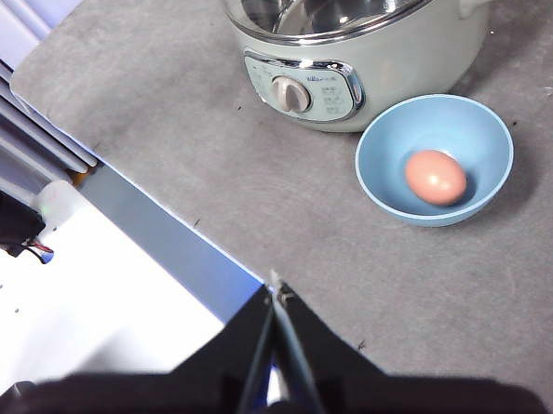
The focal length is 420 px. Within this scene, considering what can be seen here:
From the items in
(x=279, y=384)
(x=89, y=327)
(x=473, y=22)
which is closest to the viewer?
(x=279, y=384)

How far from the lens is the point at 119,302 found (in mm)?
449

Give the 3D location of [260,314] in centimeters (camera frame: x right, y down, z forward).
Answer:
(-0.4, 2.7, 10.5)

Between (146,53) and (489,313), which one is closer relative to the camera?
(489,313)

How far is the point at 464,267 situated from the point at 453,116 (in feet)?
0.427

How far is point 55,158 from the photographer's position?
1586mm

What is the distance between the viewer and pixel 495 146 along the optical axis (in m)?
0.342

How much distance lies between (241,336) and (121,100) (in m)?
0.581

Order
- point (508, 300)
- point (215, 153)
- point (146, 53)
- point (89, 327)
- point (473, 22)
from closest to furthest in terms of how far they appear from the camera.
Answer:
1. point (508, 300)
2. point (473, 22)
3. point (89, 327)
4. point (215, 153)
5. point (146, 53)

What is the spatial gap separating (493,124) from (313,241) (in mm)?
183

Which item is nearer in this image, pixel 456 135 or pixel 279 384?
pixel 279 384

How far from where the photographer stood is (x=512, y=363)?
0.305 m

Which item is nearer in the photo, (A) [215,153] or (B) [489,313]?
(B) [489,313]

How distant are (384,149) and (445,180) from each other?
0.062 meters

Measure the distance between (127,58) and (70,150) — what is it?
1106 millimetres

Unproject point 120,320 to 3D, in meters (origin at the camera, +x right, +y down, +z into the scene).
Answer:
(-0.163, 0.119, 0.439)

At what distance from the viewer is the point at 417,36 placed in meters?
0.332

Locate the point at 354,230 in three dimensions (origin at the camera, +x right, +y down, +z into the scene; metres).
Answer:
(0.073, 0.022, 0.395)

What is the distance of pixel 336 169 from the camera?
43.3cm

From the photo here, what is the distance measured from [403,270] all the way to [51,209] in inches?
17.49

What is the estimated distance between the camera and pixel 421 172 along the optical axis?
1.186ft

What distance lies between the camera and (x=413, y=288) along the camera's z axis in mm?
353

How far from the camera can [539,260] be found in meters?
0.331
